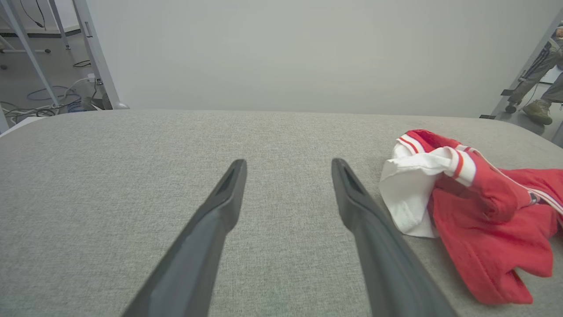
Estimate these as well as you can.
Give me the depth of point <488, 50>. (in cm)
approx. 56 cm

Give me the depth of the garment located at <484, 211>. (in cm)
approx. 16 cm

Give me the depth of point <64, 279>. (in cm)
approx. 15 cm

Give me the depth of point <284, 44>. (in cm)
approx. 54 cm

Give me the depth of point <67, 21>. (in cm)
approx. 209 cm

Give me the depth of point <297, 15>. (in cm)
approx. 50 cm

